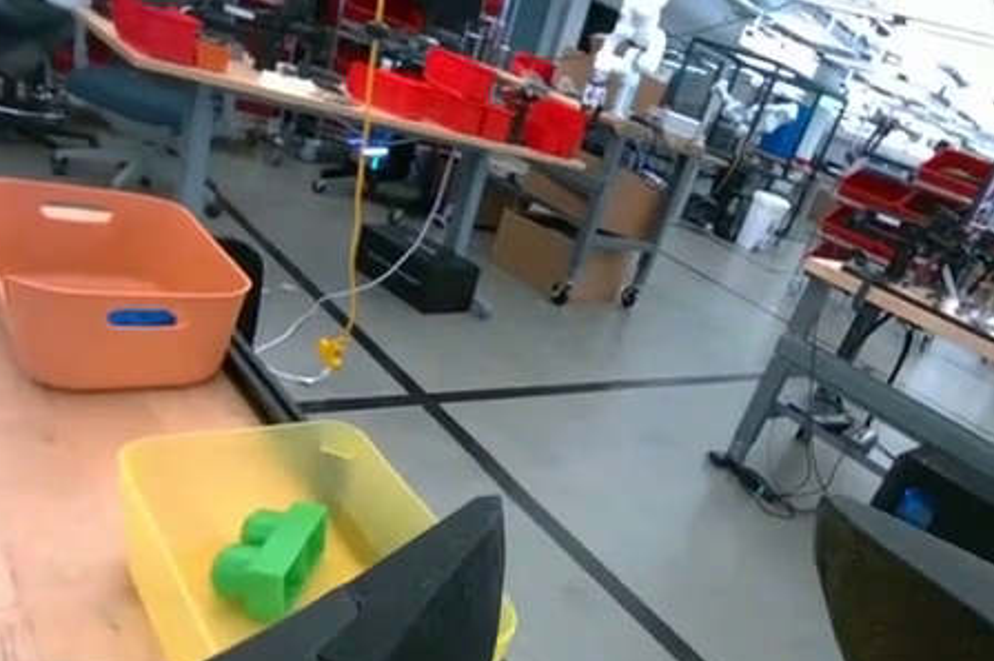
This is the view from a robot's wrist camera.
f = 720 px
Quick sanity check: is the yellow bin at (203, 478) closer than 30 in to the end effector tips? Yes.
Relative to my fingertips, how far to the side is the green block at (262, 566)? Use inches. Left 6.7 in.
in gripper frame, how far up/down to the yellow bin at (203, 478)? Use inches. Down 4.4 in.
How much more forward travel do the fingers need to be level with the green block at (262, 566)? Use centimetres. 20.0 cm.
